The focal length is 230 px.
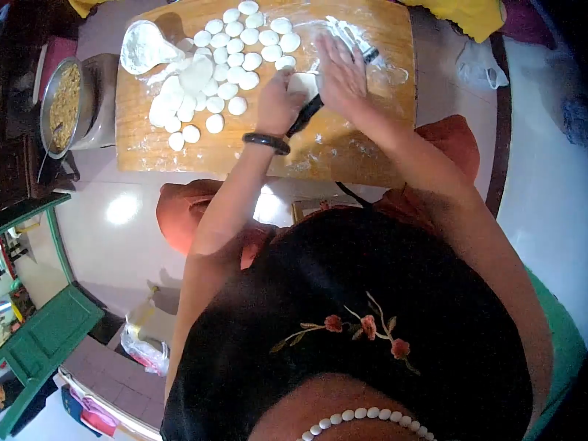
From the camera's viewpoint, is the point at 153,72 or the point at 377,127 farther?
the point at 153,72

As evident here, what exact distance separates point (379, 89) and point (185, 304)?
49.9cm

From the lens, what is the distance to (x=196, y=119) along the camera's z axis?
41.3 centimetres

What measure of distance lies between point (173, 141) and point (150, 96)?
13.4cm

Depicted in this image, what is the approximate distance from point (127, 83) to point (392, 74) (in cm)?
61.4

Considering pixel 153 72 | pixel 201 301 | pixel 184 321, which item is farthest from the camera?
pixel 153 72

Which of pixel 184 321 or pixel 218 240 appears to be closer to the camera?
pixel 184 321

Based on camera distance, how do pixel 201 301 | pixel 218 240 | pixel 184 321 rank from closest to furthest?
1. pixel 184 321
2. pixel 201 301
3. pixel 218 240

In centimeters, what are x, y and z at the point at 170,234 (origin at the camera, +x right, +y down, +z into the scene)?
(-26.5, 3.0, 43.8)

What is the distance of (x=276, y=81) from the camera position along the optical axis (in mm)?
328

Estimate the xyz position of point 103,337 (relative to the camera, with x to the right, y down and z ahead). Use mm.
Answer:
(-1364, 883, 1058)

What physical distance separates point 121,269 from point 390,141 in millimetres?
1747

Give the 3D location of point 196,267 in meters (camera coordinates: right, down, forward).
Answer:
(-0.130, 0.064, 0.281)

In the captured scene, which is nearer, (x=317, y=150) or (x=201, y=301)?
(x=201, y=301)

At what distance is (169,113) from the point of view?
40.2 cm

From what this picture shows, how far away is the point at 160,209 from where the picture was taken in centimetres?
45.9

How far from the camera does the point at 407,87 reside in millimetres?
376

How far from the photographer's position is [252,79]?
0.382 meters

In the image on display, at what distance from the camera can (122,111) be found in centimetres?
40.1

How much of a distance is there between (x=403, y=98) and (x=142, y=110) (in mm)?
585

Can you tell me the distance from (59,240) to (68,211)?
1.330 feet

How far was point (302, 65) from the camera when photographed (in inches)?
14.59

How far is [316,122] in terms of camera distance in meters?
0.422
